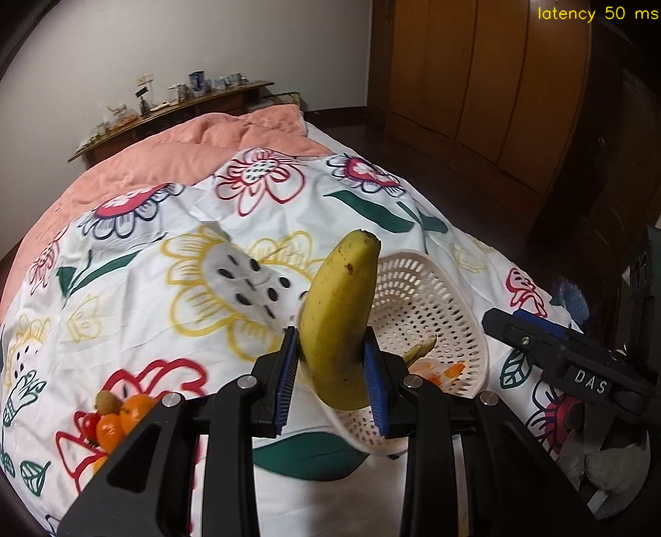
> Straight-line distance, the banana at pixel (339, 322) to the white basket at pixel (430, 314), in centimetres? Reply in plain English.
Somewhere around 20.8 cm.
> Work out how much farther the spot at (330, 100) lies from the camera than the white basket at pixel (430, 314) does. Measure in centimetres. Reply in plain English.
Roughly 236.7 cm farther from the camera.
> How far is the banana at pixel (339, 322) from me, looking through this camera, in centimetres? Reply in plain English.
About 9.9 cm.
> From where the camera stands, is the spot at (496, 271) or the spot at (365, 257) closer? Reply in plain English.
The spot at (365, 257) is nearer the lens.
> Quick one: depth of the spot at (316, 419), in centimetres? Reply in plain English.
16.5 cm.
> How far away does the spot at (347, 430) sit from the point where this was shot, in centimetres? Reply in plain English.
The camera is 17.9 cm from the spot at (347, 430).
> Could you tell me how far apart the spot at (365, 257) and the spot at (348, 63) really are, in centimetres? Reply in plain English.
338.1 cm or so.
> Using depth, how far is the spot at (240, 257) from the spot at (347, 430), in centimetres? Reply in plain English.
approx 23.7 cm
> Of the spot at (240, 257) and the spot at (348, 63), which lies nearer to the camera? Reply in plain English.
The spot at (240, 257), by the look of it.
